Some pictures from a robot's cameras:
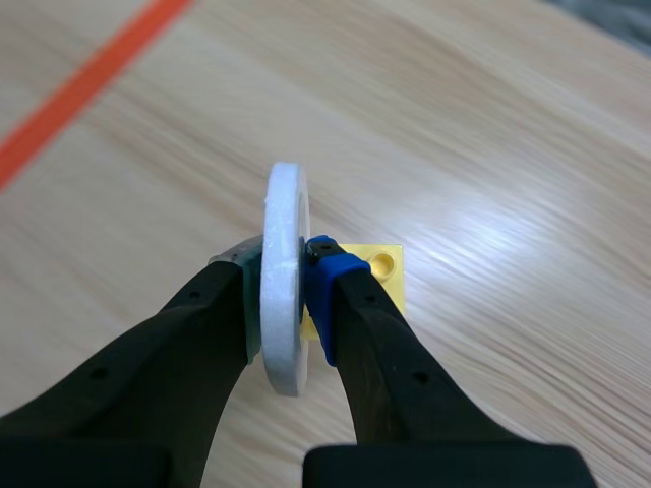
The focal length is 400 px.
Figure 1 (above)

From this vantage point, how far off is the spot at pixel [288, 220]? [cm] Roughly 10.2 cm
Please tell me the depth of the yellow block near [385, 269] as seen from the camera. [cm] Roughly 14.3 cm
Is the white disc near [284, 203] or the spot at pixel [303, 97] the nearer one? The white disc near [284, 203]
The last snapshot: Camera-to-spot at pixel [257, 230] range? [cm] Roughly 20.7 cm
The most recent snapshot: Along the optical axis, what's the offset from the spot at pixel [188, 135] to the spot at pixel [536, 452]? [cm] Roughly -17.4 cm
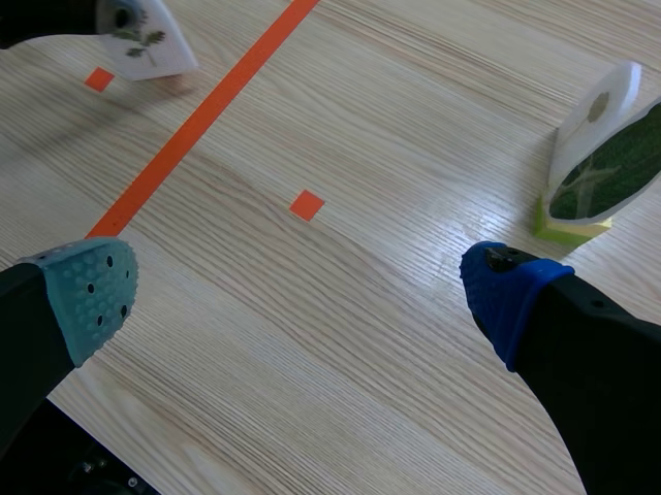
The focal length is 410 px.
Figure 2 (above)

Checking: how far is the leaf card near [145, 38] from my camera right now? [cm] Roughly 27.9 cm
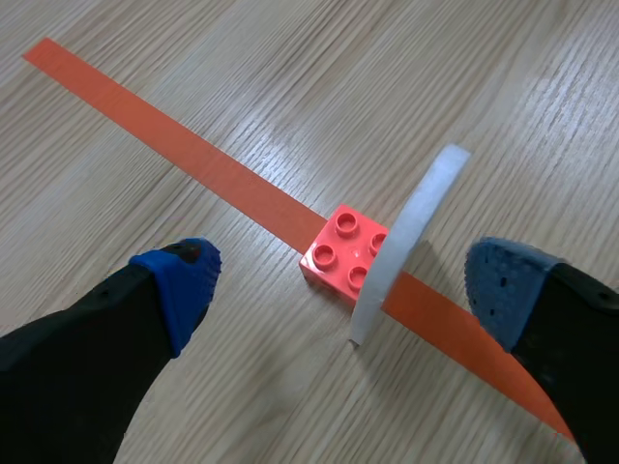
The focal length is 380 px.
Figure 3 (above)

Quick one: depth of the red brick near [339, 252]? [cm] Roughly 15.3 cm
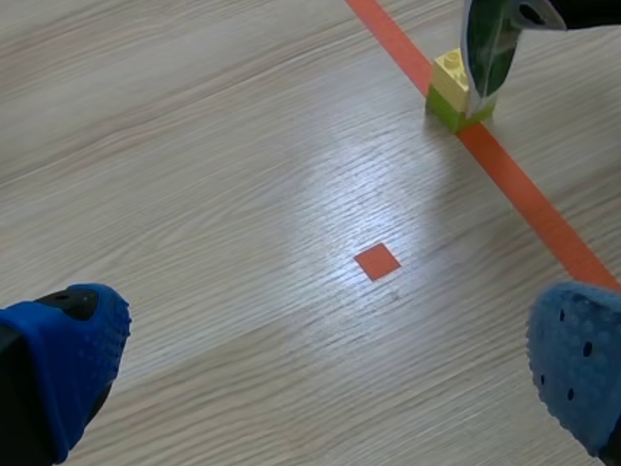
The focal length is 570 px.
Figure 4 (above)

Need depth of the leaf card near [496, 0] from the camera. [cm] Roughly 30.9 cm
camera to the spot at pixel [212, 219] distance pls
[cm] Roughly 35.7 cm
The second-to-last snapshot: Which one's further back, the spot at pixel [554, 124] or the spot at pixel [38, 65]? The spot at pixel [38, 65]
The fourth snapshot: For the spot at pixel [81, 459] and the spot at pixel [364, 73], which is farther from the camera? The spot at pixel [364, 73]
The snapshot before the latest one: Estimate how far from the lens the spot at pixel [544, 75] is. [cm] Roughly 19.3 cm
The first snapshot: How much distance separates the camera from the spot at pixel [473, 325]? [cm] Roughly 20.0 cm
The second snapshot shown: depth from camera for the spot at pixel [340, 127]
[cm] Roughly 32.9 cm
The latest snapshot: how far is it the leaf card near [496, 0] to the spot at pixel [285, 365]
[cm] Roughly 22.1 cm
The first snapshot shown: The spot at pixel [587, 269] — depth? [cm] Roughly 21.2 cm
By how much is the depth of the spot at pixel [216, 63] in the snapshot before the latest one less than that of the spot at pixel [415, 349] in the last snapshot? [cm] 9.1 cm
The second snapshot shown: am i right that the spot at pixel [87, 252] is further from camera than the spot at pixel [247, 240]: No
